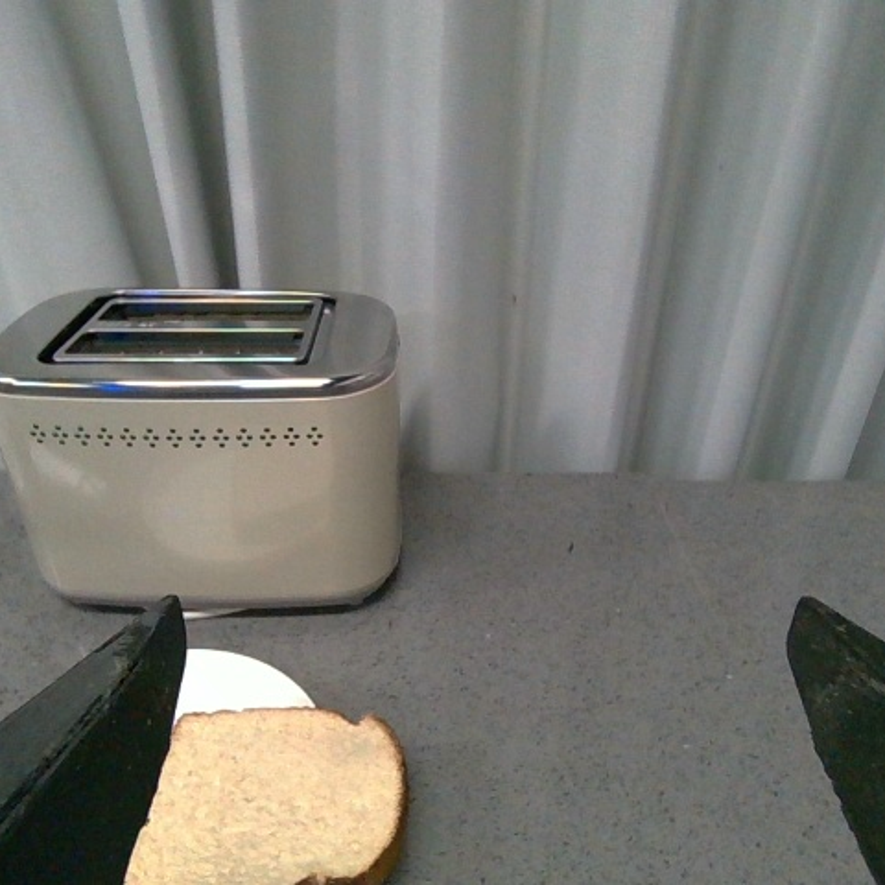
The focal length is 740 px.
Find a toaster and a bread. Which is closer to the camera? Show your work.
Toaster: pixel (200, 437), depth ≈ 42.0 cm
Bread: pixel (273, 797), depth ≈ 36.1 cm
Comparison: 36.1 < 42.0
Closer: bread
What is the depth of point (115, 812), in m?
0.081
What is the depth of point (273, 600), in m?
0.489
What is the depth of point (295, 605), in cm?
49.5
